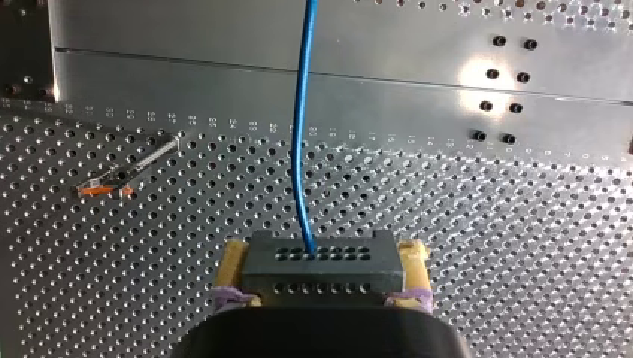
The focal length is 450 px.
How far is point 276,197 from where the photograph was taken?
47.4cm

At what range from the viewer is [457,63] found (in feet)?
1.412

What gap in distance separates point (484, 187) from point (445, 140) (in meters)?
0.067

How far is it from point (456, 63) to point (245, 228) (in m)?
0.270

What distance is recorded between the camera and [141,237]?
1.581 ft

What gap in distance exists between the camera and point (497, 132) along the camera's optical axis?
0.451 m

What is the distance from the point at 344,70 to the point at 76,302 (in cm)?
38.7

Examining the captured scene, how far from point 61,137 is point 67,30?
103 millimetres

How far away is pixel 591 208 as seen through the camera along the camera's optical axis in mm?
477

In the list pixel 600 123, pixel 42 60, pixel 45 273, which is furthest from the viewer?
pixel 45 273

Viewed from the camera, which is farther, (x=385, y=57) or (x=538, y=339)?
(x=538, y=339)

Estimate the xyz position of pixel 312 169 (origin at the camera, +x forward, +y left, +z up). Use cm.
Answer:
(46.2, 0.6, 2.3)

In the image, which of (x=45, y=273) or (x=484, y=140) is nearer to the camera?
(x=484, y=140)

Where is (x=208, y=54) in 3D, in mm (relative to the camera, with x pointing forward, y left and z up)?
(425, 104, 130)

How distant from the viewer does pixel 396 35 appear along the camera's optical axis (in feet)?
1.383

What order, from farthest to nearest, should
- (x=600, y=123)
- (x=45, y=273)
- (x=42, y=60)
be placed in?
1. (x=45, y=273)
2. (x=600, y=123)
3. (x=42, y=60)

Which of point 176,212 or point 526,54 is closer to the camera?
point 526,54

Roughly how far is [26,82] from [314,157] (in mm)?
283

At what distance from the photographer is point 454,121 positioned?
17.63 inches

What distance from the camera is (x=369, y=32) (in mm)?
421

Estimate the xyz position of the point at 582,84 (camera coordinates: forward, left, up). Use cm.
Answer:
(43.8, -25.7, 10.4)

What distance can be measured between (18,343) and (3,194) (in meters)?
0.184

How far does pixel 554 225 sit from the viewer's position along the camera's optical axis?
48.3 centimetres
